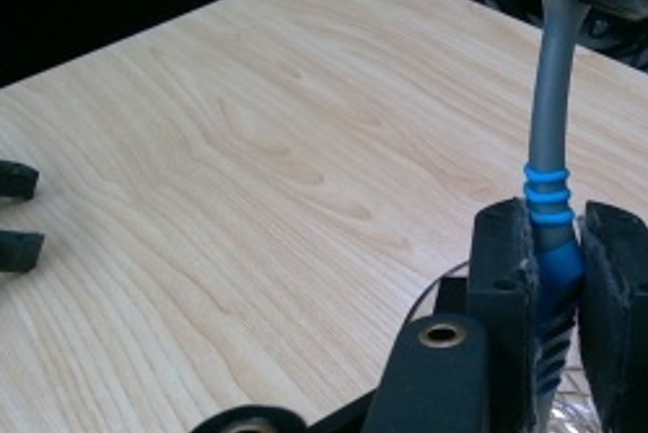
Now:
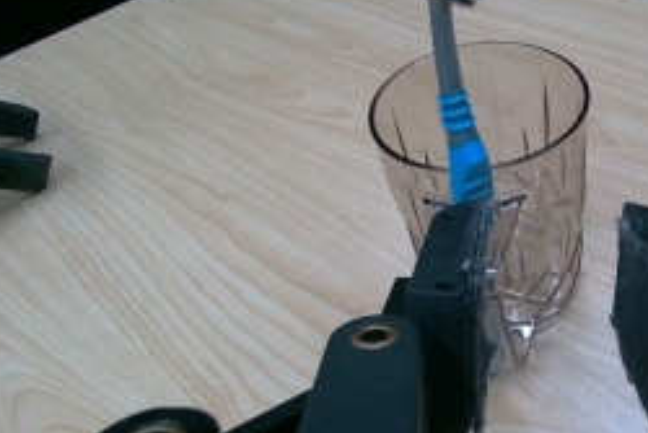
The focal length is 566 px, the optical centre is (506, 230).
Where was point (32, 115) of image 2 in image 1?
[31, 175]
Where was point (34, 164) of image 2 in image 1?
[24, 247]
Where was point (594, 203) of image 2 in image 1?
hidden
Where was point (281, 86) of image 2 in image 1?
[300, 166]
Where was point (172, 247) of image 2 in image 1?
[163, 371]
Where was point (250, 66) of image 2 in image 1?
[270, 133]
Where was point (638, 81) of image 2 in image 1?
out of view
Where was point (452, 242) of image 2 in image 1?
on the gripper
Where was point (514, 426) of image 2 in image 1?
out of view
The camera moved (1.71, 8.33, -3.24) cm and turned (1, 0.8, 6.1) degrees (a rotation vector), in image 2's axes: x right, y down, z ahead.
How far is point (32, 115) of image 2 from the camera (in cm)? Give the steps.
Match in image 1: (31, 175)
Lens distortion: small
With the camera's turn undone = (31, 175) rotated by (-1, -0.8, -6.1) degrees = (15, 236)
Shift in y = 236 − 115 = 121 px
Pixels from centre = 236 − 230 = 6 px
Depth = (focal length × move down − pixels from centre × move ahead) / shift = (566 × 8.33 − 6 × (-3.24)) / 121 = (4714.78 − (-19.44)) / 121 = 4734.22 / 121 = 39.1 cm
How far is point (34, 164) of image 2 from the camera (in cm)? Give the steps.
Match in image 1: (24, 247)
Lens distortion: small
With the camera's turn undone = (24, 247) rotated by (-1, -0.8, -6.1) degrees = (15, 309)
Shift in y = 309 − 164 = 145 px
Pixels from centre = 309 − 230 = 79 px
Depth = (focal length × move down − pixels from centre × move ahead) / shift = (566 × 8.33 − 79 × (-3.24)) / 145 = (4714.78 − (-255.96)) / 145 = 4970.74 / 145 = 34.3 cm
